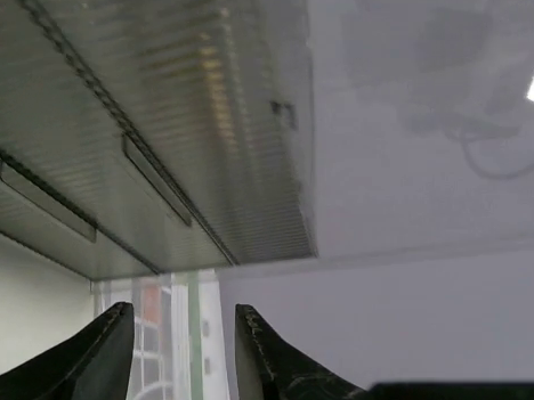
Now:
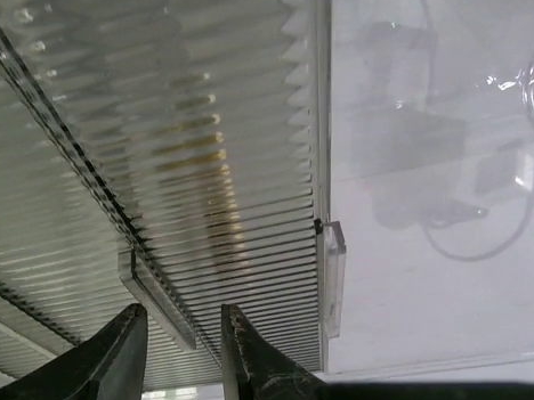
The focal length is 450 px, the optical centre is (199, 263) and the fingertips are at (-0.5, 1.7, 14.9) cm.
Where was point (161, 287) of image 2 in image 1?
[156, 170]
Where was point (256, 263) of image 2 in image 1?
[236, 151]
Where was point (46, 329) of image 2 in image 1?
[65, 209]
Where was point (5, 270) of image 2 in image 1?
[24, 153]
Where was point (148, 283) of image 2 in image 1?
[144, 167]
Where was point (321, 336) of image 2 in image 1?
[306, 222]
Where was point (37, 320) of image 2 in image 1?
[56, 200]
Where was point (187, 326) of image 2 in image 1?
[183, 206]
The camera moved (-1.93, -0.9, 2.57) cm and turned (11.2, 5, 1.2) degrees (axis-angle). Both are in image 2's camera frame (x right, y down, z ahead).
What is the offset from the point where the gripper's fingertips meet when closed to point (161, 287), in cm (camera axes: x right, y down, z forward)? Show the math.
Same point in image 1: (156, 170)
Lens distortion: small
Without the rotation = (156, 170) rotated by (-11.2, -5, -1.2) degrees = (116, 260)
Shift in x = 116 - 161 = -45 px
Pixels from centre = 116 - 199 = -83 px
Depth = (focal length * move right - pixels from centre * move ahead) / shift = (450 * (-1.93) - (-83) * 2.57) / (-45) = (-868.5 - (-213.31)) / (-45) = -655.19 / (-45) = 14.6 cm
Right of the camera = (x - centre x) * depth / focal length = (161 - 199) * 14.6 / 450 = -1.2 cm
Down from the camera = (y - centre y) * depth / focal length = (287 - 263) * 14.6 / 450 = 0.8 cm
Offset = (right, down, depth) - fingertips = (-1.2, 0.8, 14.6) - (-0.5, 1.7, 14.9) = (-0.7, -0.9, -0.3) cm
Is that point where the fingertips would close? yes
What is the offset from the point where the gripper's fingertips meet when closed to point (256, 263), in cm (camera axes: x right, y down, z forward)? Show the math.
Same point in image 1: (236, 151)
Lens distortion: small
Without the rotation = (236, 151) rotated by (-11.2, -5, -1.2) degrees = (195, 241)
Shift in x = 195 - 256 = -61 px
Pixels from centre = 195 - 199 = -4 px
Depth = (focal length * move right - pixels from centre * move ahead) / shift = (450 * (-1.93) - (-4) * 2.57) / (-61) = (-868.5 - (-10.28)) / (-61) = -858.22 / (-61) = 14.1 cm
Right of the camera = (x - centre x) * depth / focal length = (256 - 199) * 14.1 / 450 = 1.8 cm
Down from the camera = (y - centre y) * depth / focal length = (263 - 263) * 14.1 / 450 = 0.0 cm
Offset = (right, down, depth) - fingertips = (1.8, 0.0, 14.1) - (-0.5, 1.7, 14.9) = (2.3, -1.7, -0.8) cm
Is that point where the fingertips would close? maybe
